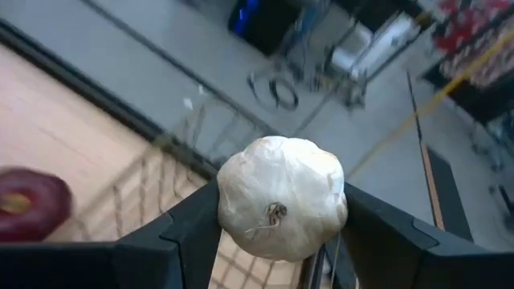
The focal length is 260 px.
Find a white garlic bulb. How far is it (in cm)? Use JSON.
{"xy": [283, 211], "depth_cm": 8.5}
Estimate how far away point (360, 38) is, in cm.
277.4
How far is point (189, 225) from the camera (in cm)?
6.6
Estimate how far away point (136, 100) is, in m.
1.386
